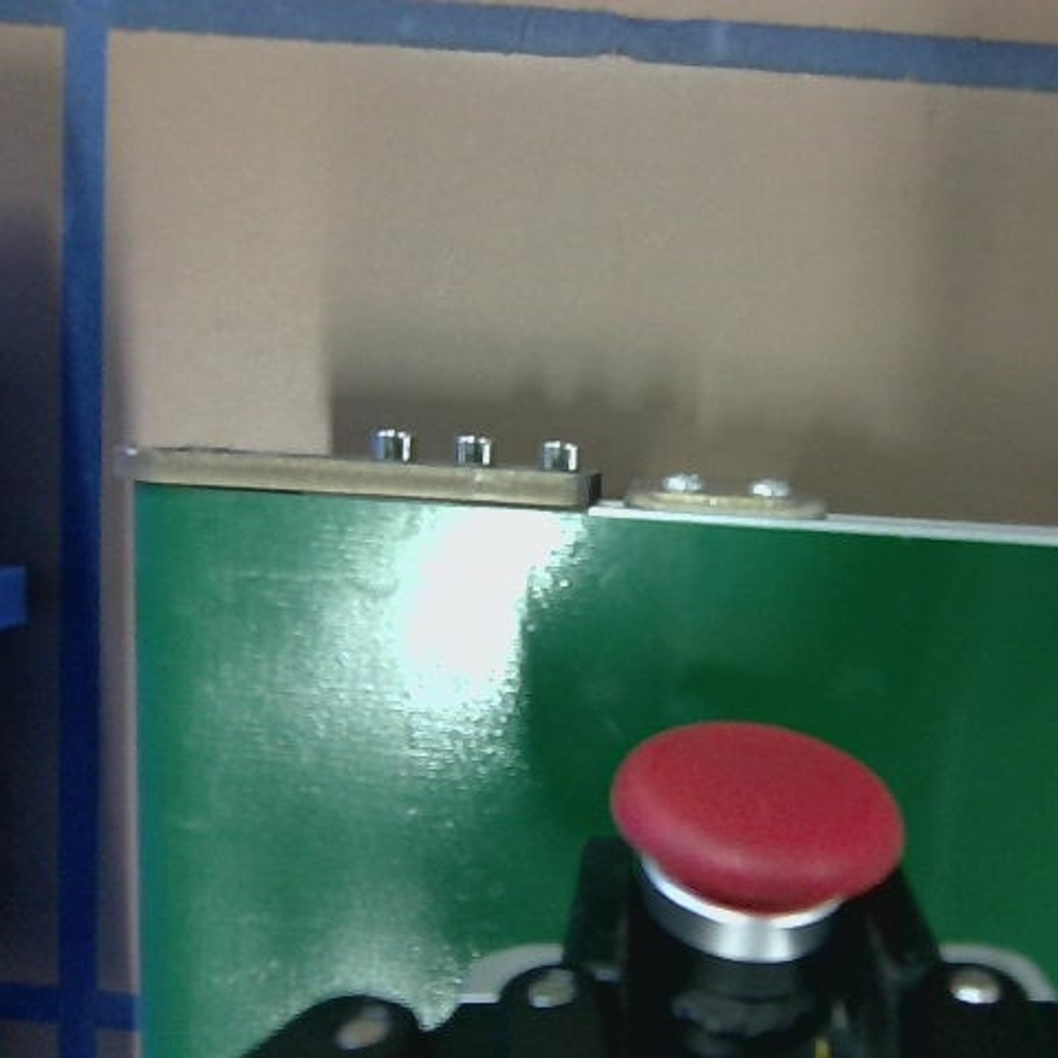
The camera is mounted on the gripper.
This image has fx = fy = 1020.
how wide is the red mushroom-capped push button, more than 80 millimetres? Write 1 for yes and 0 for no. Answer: 0
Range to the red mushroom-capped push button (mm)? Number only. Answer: 124
